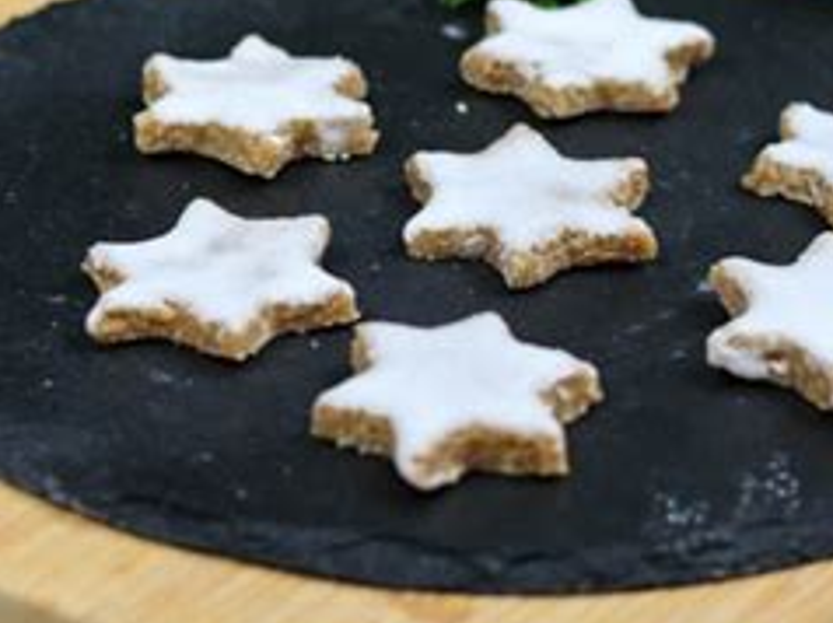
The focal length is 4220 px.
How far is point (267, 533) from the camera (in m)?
0.731
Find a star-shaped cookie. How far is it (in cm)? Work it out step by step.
Position in the image: (456, 400)
Endpoints: (316, 400), (596, 400)
Apparent size = 596 - 316 = 280 px
Actual size ≈ 4.9 cm
Depth = focal length · actual size / apparent size = 4220 · 4.9 / 280 = 73.8 cm
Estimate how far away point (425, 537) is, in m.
0.730
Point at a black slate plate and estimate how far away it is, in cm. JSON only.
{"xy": [656, 435], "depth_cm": 75.4}
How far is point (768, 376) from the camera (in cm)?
76.6
